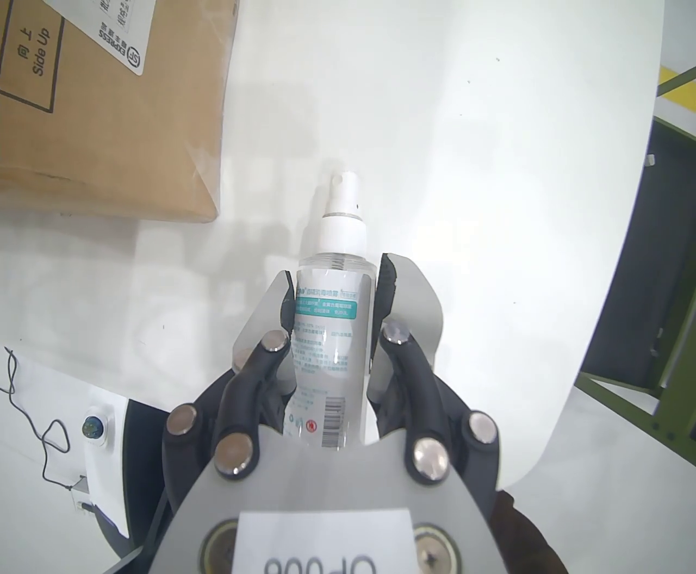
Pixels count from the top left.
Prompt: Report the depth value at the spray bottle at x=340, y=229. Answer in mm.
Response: 119 millimetres.

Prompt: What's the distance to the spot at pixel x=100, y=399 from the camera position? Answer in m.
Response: 0.232 metres.

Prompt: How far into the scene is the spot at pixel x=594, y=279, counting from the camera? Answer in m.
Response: 0.192 metres.

